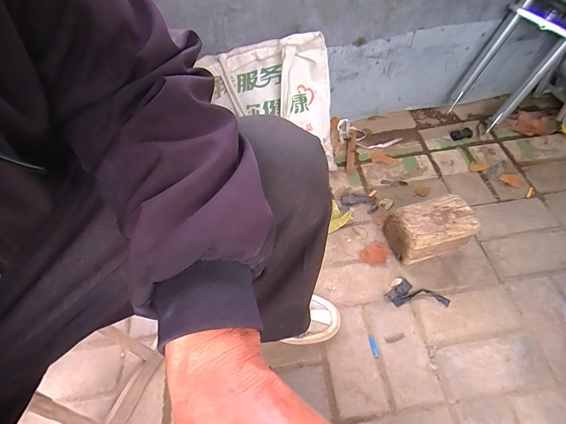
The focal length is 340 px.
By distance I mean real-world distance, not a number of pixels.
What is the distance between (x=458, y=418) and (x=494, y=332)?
0.183 m

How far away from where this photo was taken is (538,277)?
2.428 feet

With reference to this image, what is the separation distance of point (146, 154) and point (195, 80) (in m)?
0.070

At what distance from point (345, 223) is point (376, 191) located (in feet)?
0.476

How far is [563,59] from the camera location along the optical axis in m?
1.000

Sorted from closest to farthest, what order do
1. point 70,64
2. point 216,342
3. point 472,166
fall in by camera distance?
point 216,342 < point 70,64 < point 472,166

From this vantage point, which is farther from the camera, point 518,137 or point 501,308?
point 518,137

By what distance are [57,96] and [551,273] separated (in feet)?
3.026

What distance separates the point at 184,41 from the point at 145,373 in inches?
24.62

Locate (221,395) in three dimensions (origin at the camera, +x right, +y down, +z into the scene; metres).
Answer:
(-0.031, 0.094, 0.174)

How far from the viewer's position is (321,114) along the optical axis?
896 millimetres

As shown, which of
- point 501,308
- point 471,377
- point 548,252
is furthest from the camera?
point 548,252

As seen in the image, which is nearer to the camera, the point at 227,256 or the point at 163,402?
the point at 227,256

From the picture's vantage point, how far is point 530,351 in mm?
649

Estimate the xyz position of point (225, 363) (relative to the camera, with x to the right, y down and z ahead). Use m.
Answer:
(-0.031, 0.083, 0.185)

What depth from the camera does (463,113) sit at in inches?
45.27

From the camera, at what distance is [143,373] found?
662 millimetres

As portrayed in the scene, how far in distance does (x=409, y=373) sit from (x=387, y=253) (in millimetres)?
255

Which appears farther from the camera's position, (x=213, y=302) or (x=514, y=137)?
(x=514, y=137)

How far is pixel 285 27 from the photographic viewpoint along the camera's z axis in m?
0.798

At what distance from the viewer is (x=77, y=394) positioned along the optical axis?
66.5cm

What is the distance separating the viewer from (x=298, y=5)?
782 millimetres

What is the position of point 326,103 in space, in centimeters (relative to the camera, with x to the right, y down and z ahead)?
(11.3, -28.2, 88.3)
